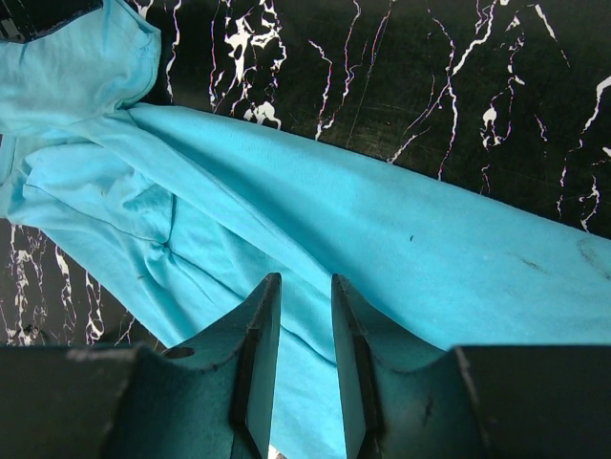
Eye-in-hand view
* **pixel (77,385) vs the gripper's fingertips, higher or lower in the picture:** lower
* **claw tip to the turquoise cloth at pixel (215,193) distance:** 12 centimeters
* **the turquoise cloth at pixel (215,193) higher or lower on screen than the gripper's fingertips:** higher
